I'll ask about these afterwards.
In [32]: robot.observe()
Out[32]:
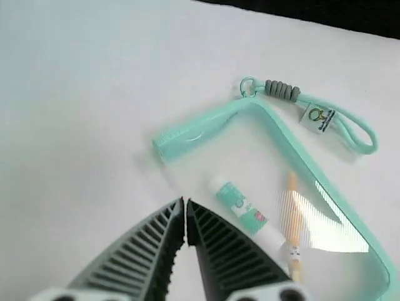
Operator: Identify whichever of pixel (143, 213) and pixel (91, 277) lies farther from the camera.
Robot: Pixel (143, 213).
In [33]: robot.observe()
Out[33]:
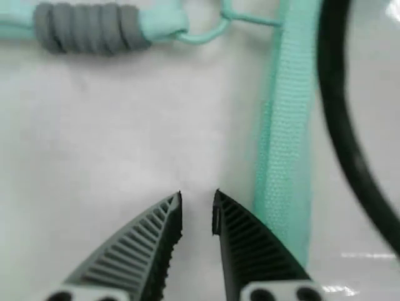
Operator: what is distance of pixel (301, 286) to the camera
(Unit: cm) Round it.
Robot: Around 8 cm.
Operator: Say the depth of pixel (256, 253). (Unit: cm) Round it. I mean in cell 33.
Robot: Around 9 cm.
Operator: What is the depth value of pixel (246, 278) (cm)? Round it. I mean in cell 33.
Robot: Around 8 cm.
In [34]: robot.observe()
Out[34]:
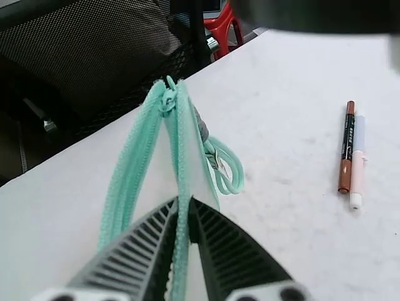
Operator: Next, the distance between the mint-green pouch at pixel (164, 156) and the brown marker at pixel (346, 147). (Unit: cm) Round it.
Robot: Around 18 cm.
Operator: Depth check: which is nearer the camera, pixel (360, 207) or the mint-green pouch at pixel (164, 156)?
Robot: Pixel (360, 207).
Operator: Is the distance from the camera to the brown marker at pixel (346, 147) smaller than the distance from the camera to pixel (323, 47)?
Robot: Yes.
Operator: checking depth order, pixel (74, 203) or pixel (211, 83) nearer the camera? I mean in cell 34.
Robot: Pixel (74, 203).
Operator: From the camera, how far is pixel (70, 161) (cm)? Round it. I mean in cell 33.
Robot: Around 16 cm.
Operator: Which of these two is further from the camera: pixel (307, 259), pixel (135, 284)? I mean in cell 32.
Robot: Pixel (307, 259).
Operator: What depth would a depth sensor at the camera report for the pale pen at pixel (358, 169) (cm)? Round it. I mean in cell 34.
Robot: Around 26 cm.
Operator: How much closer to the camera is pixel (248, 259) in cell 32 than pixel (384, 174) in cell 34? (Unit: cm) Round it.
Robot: 17 cm.
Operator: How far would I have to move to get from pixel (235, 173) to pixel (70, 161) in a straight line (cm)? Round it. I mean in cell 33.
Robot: Around 9 cm.
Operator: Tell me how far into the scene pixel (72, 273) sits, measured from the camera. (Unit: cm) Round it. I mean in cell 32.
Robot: Around 25 cm.
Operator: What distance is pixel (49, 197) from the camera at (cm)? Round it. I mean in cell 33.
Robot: Around 16 cm.
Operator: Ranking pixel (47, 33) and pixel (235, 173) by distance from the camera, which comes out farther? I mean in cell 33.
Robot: Pixel (235, 173).
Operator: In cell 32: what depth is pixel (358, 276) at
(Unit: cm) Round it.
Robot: Around 26 cm.
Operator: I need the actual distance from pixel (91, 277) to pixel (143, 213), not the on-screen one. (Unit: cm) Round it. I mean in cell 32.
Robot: Around 18 cm.
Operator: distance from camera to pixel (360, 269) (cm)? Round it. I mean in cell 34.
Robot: Around 23 cm.
